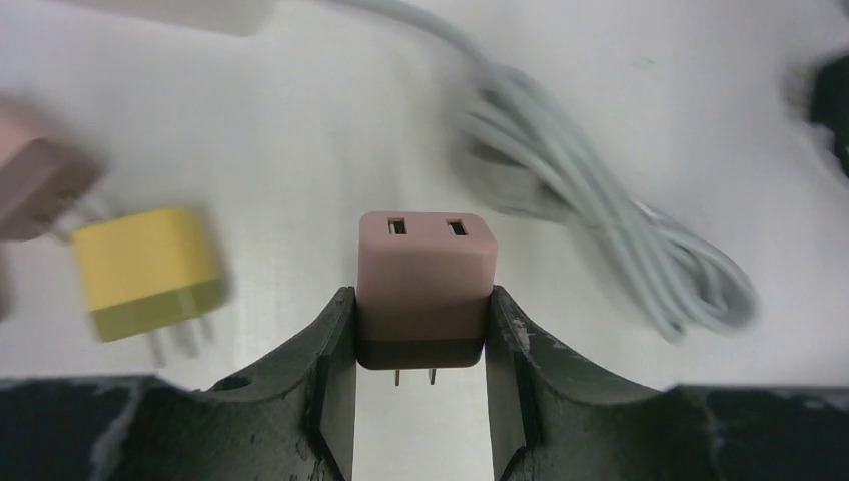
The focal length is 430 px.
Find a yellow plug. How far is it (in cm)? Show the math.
Location: (145, 253)
Endpoints: (136, 214), (163, 325)
Span in pixels = √((163 - 136)² + (325 - 214)²) = 114 px
Real span ≈ 4.4 cm
Depth = focal length × real span / span in pixels = 430 × 4.4 / 114 = 16.6 cm
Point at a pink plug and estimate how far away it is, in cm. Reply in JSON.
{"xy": [429, 253], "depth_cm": 11.8}
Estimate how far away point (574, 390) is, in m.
0.065
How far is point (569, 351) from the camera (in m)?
0.089
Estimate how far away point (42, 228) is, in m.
0.177
